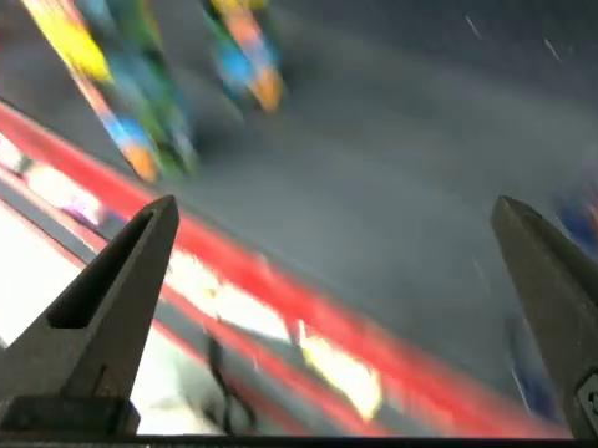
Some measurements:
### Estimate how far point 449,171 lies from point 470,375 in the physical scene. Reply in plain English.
As the crow flies, point 470,375 to point 449,171 is 0.162 m.

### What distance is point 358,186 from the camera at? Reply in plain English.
Point 358,186 is at a depth of 0.335 m.

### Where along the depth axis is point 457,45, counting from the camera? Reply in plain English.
The z-distance from the camera to point 457,45 is 0.414 m.

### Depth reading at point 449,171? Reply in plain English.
The camera depth at point 449,171 is 0.337 m.

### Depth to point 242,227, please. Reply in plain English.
The estimated depth of point 242,227 from the camera is 0.321 m.

